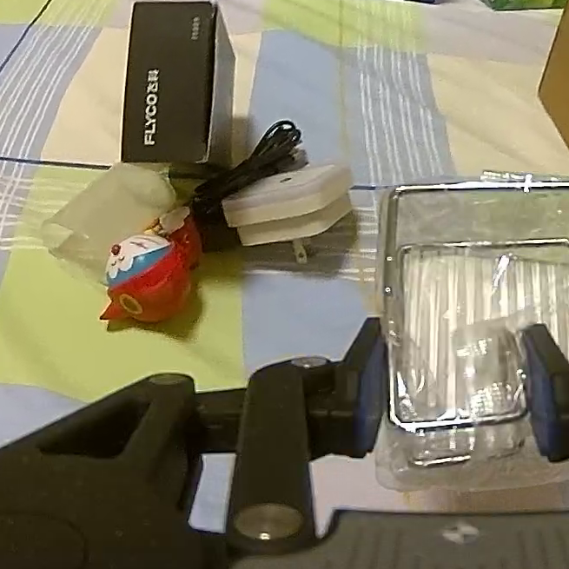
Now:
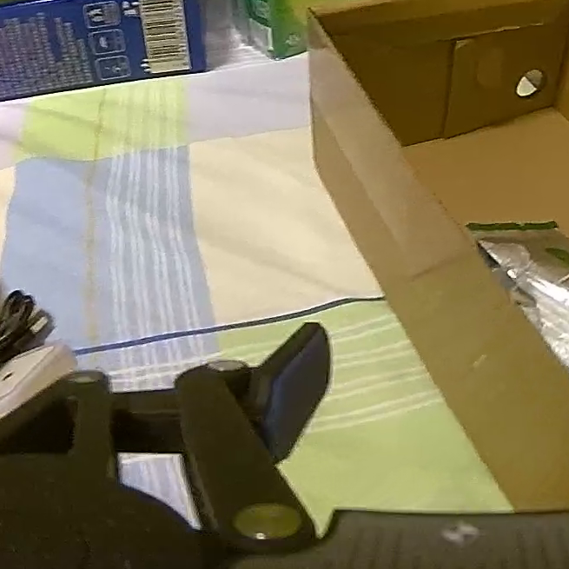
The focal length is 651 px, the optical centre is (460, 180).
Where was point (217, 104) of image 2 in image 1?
[449, 30]
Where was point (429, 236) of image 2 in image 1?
out of view
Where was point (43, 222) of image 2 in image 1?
[293, 81]
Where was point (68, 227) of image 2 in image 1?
[319, 90]
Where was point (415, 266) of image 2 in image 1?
out of view
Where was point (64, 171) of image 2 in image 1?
[312, 48]
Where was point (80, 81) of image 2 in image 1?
out of view
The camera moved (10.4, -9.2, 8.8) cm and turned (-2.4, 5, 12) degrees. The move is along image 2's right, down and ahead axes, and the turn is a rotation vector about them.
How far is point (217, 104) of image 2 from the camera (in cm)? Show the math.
In image 1: (449, 30)
Lens distortion: too large to triangulate
Depth ≈ 50.0 cm
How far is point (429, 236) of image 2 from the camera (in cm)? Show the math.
In image 1: out of view, so can't triangulate
Depth ≈ 28.1 cm
